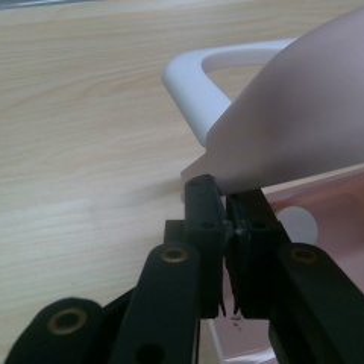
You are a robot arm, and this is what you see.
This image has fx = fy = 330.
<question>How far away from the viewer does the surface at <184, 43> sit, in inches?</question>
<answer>14.6</answer>
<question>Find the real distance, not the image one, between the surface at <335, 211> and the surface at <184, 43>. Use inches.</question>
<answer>9.8</answer>
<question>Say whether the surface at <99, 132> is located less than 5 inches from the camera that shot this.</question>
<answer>No.</answer>
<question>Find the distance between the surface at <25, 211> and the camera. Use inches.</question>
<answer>12.2</answer>
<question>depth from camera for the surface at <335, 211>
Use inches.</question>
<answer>13.5</answer>
